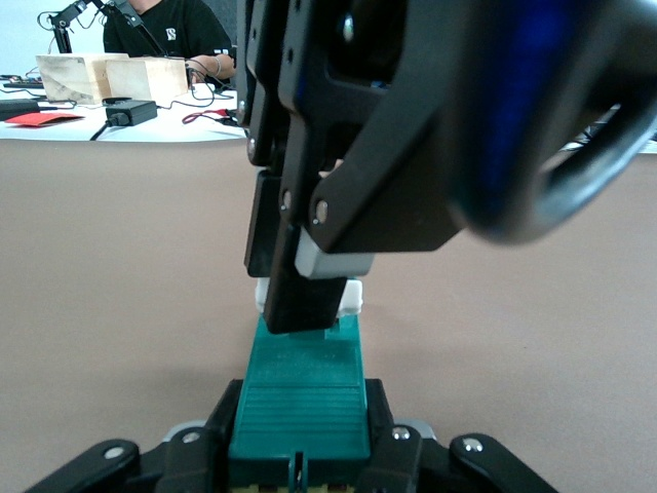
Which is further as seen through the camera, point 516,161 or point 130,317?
point 130,317

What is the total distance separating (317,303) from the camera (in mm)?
132

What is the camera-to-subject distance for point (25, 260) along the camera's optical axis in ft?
0.88

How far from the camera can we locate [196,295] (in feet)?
0.77

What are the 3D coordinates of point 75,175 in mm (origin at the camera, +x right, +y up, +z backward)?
(-278, 82, -428)

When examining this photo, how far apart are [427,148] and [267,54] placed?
7.2 centimetres

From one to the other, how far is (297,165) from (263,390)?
75 millimetres

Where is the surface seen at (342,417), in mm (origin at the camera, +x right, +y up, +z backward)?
(3, -52, -123)

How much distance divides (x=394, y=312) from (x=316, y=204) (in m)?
0.14

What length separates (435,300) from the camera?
0.779 ft

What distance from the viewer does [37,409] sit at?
162 millimetres

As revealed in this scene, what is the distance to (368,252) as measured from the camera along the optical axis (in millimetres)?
100

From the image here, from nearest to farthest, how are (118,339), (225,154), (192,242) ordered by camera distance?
(118,339) → (192,242) → (225,154)

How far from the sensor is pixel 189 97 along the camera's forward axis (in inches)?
38.67

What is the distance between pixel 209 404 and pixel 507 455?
117 millimetres

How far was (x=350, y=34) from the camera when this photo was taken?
0.291 ft

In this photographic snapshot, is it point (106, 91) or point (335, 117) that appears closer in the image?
point (335, 117)
